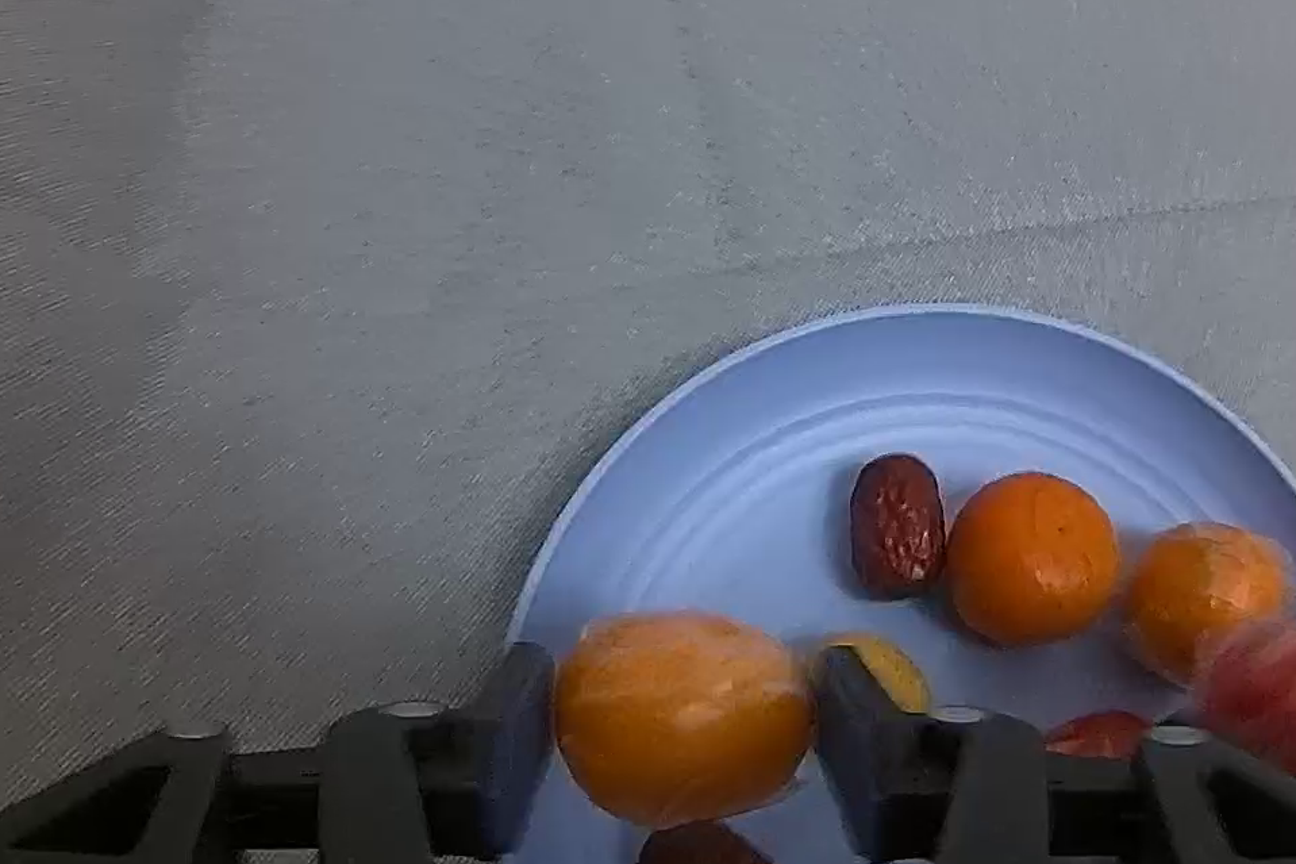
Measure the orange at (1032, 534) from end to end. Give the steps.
True size ≈ 3.6 cm
Opposite edges: (1032, 472), (1032, 644)
Size in pixels = 644 − 472 = 172 px
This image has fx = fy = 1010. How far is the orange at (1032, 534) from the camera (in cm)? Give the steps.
Depth = focal length × true size ÷ size in pixels = 1010 × 3.6 ÷ 172 = 21.1 cm
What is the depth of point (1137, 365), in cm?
21.9
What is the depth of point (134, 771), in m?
0.083
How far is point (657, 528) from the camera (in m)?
0.214
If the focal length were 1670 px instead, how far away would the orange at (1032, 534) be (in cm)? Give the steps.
Depth = focal length × true size ÷ size in pixels = 1670 × 3.6 ÷ 172 = 35.0 cm
